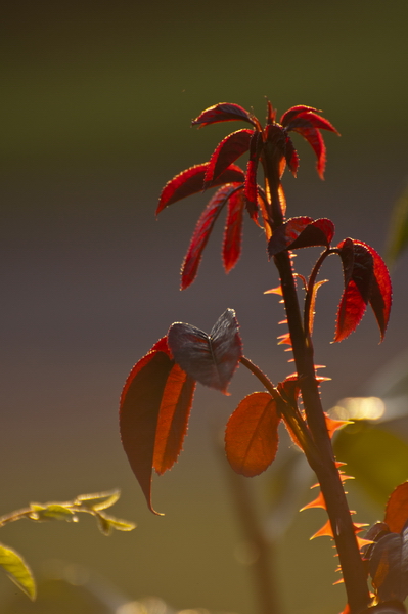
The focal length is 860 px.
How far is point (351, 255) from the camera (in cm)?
18.3
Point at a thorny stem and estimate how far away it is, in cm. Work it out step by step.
Location: (321, 438)
Edges: (269, 180), (358, 610)
Apparent span = √((358 − 269)² + (610 − 180)²) = 439 px
Actual span ≈ 9.3 cm
Distance from the camera = focal length × actual span ÷ apparent span = 860 × 9.3 ÷ 439 = 18.2 cm
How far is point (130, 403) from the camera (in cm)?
19.1
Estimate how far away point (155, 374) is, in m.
0.193
